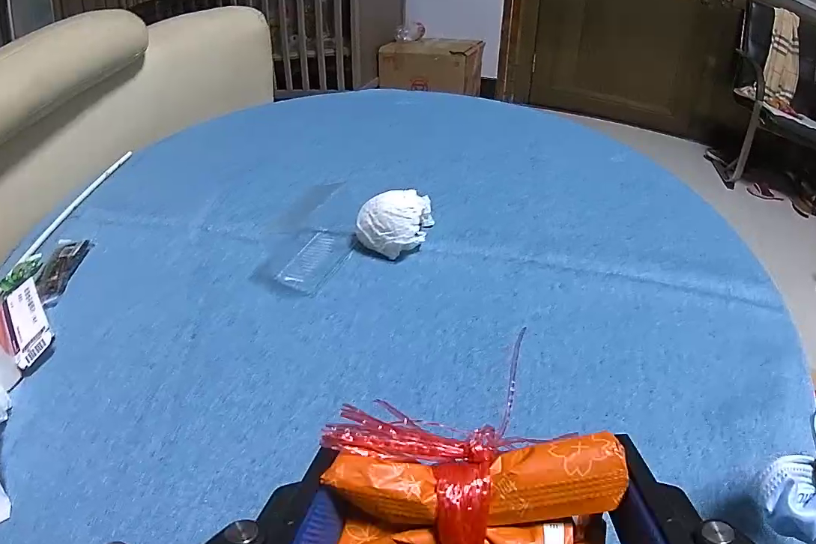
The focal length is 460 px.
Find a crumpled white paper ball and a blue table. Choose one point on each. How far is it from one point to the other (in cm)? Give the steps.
Crumpled white paper ball: pixel (393, 222), depth ≈ 33.9 cm
Blue table: pixel (476, 230), depth ≈ 39.2 cm
Offset across the image ≈ 6.3 cm
Depth offset = 39.2 - 33.9 = 5.3 cm
Total distance = √(offset across the image² + depth offset²) = √(6.3² + 5.3²) = 8.2 cm
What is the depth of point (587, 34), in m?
2.118
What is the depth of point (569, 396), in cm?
27.1
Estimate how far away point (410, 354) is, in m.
0.289
